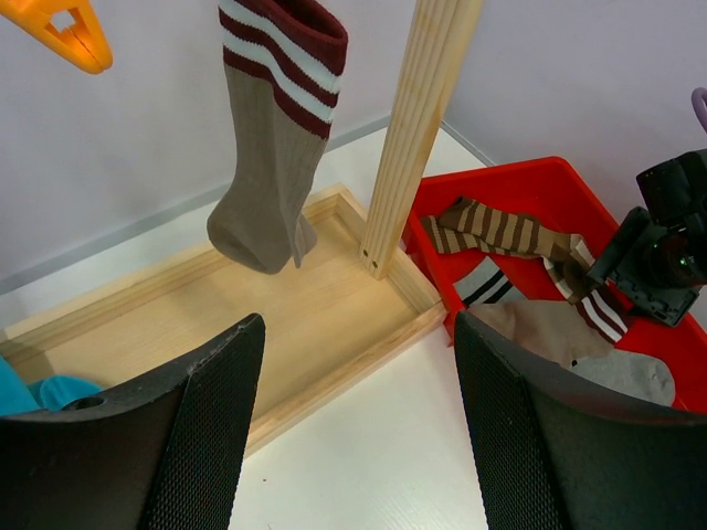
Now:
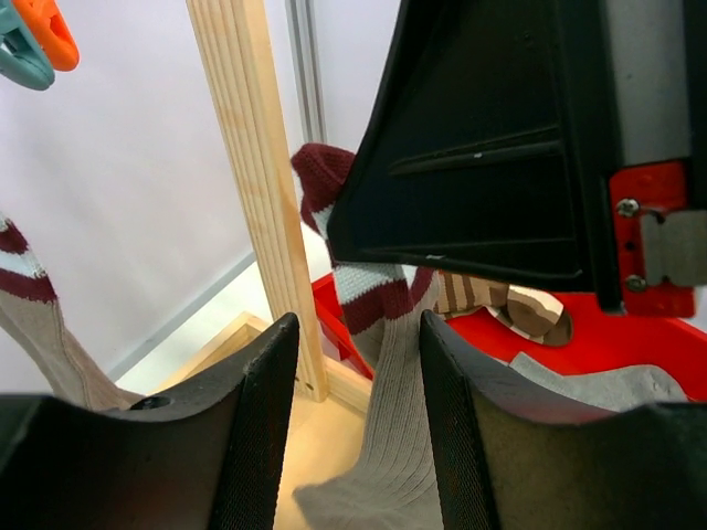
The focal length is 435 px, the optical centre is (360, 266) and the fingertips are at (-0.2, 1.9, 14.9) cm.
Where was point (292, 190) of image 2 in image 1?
[445, 107]
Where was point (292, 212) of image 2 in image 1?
[436, 122]
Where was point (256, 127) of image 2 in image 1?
[446, 41]
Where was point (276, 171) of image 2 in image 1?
[442, 85]
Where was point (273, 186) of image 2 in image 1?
[434, 94]
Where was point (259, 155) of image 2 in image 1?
[435, 64]
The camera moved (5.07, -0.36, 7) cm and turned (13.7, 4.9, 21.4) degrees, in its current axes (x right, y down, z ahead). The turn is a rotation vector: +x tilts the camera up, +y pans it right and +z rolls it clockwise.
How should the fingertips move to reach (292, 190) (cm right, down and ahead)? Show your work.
Same point in image 1: (445, 107)
Lens distortion: small
Without the rotation = (445, 107) rotated by (-13.7, -4.9, -21.4) degrees = (363, 204)
Disparity in x = 363 − 292 = 71 px
Pixels from centre = 363 − 360 = 3 px
Depth = (focal length × move right − pixels from centre × move ahead) / disparity = (435 × 5.07 − 3 × 7) / 71 = (2205.45 − 21) / 71 = 2184.45 / 71 = 30.8 cm
Right of the camera = (x − centre x) × depth / focal length = (292 − 360) × 30.8 / 435 = -4.8 cm
Down from the camera = (y − centre y) × depth / focal length = (190 − 266) × 30.8 / 435 = -5.4 cm
From the fingertips = (right, down, depth) − fingertips = (-4.8, -5.4, 30.8) − (-0.2, 1.9, 14.9) = (-4.6, -7.3, 15.9) cm
Is that point where the fingertips would close? no
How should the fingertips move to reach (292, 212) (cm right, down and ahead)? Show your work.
Same point in image 1: (436, 122)
Lens distortion: small
Without the rotation = (436, 122) rotated by (-13.7, -4.9, -21.4) degrees = (360, 219)
Disparity in x = 360 − 292 = 68 px
Pixels from centre = 360 − 360 = 0 px
Depth = (focal length × move right − pixels from centre × move ahead) / disparity = (435 × 5.07 − 0 × 7) / 68 = (2205.45 − 0) / 68 = 2205.45 / 68 = 32.4 cm
Right of the camera = (x − centre x) × depth / focal length = (292 − 360) × 32.4 / 435 = -5.1 cm
Down from the camera = (y − centre y) × depth / focal length = (212 − 266) × 32.4 / 435 = -4.0 cm
From the fingertips = (right, down, depth) − fingertips = (-5.1, -4.0, 32.4) − (-0.2, 1.9, 14.9) = (-4.9, -5.9, 17.5) cm
Is that point where the fingertips would close? no
